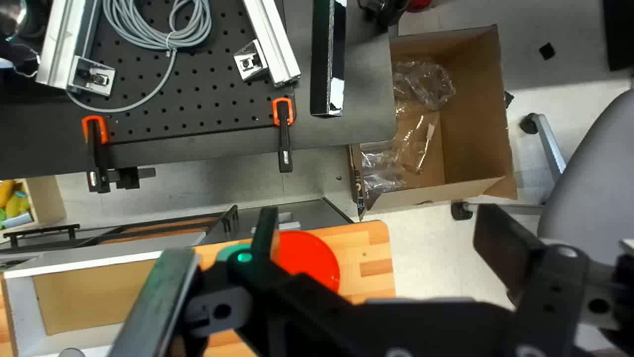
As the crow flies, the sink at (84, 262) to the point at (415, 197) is 29.9 inches.
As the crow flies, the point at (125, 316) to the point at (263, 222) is 31.4 inches.
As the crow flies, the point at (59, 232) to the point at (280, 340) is 47.7 inches.
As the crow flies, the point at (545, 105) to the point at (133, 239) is 56.1 inches.
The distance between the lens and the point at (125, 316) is 30.5 inches.
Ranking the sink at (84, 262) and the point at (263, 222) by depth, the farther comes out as the sink at (84, 262).
